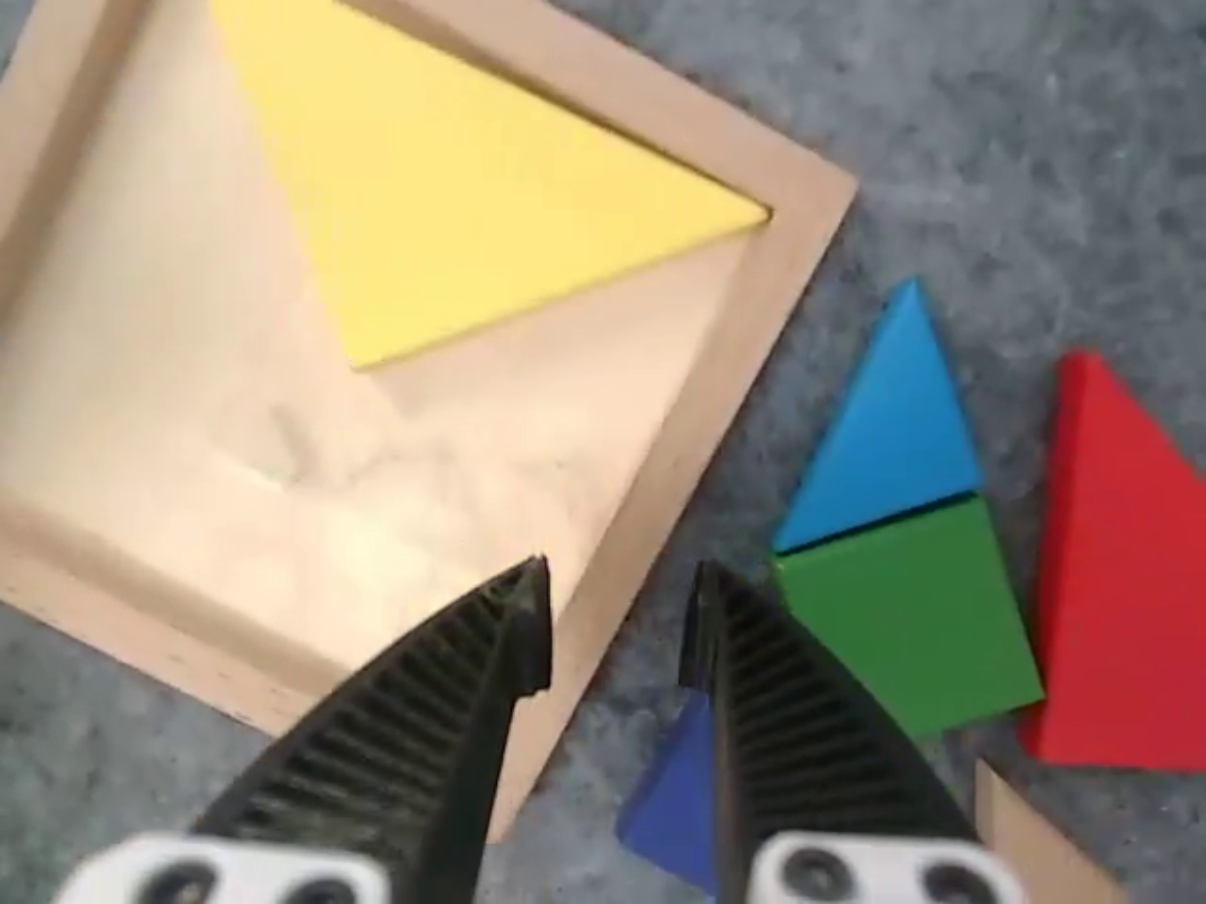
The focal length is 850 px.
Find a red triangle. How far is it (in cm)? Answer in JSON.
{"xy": [1122, 567], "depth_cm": 13.5}
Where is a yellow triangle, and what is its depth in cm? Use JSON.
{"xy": [455, 198], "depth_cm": 13.1}
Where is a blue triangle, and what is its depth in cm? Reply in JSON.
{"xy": [886, 424], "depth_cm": 13.3}
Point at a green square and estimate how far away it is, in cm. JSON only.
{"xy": [914, 611], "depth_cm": 13.7}
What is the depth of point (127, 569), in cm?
14.0
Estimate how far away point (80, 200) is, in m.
0.137
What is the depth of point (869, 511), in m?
0.134
